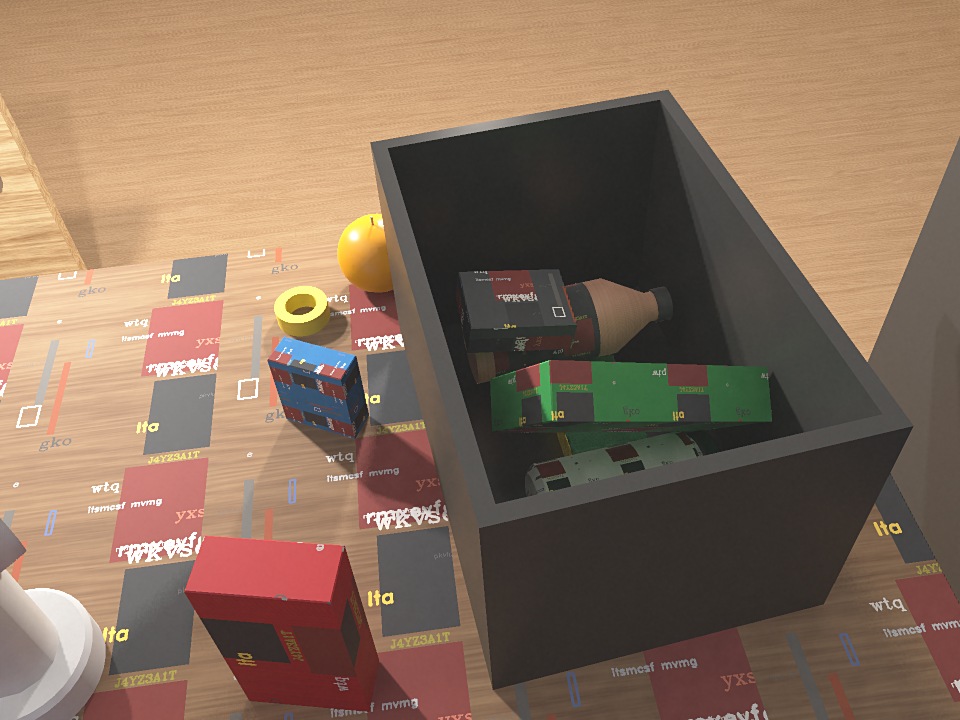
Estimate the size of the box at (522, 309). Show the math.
Real size ≈ 9.1 cm
Endpoints: (459, 312), (571, 308)
Size in pixels = √((571 − 459)² + (312 − 308)²) = 112 px
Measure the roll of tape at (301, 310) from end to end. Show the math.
Real size ≈ 5.2 cm
Endpoints: (276, 317), (327, 304)
Size in pixels = √((327 − 276)² + (317 − 304)²) = 53 px
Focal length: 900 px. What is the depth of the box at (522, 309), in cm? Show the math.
Distance = focal length × real size ÷ size in pixels = 900 × 9.1 ÷ 112 = 73.1 cm
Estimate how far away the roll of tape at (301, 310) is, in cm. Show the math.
Distance = focal length × real size ÷ size in pixels = 900 × 5.2 ÷ 53 = 88.3 cm
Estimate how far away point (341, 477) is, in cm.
78.4
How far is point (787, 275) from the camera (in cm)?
61.1
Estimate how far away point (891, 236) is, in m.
2.272
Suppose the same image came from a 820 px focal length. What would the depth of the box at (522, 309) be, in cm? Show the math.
Distance = focal length × real size ÷ size in pixels = 820 × 9.1 ÷ 112 = 66.6 cm
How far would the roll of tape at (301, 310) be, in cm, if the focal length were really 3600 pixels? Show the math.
Distance = focal length × real size ÷ size in pixels = 3600 × 5.2 ÷ 53 = 353.2 cm
